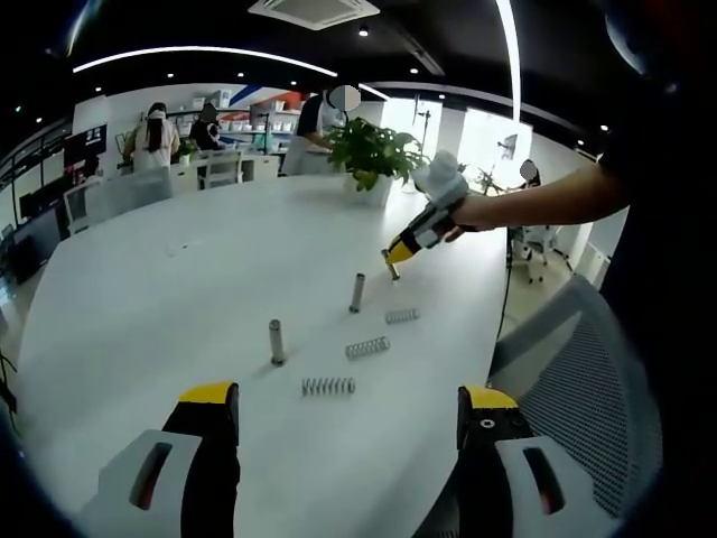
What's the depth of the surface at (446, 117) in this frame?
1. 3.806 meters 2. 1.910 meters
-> 1
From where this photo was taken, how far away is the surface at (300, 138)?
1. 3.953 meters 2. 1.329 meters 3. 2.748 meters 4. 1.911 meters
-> 2
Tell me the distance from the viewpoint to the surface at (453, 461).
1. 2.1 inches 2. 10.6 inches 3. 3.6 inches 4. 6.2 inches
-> 4
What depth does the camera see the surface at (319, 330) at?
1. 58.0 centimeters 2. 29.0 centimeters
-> 2
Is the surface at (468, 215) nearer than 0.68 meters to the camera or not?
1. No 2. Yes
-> 2
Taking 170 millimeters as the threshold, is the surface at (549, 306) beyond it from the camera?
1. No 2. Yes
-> 2
